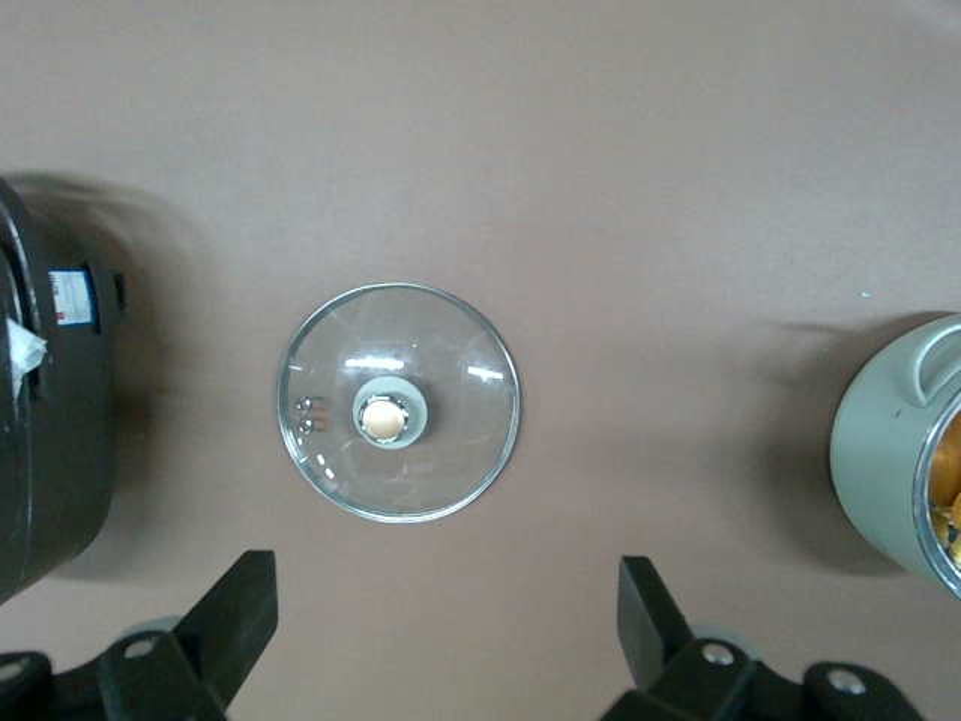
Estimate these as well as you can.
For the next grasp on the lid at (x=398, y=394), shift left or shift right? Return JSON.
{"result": "left"}
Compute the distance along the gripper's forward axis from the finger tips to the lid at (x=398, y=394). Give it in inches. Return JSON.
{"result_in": 14.5}
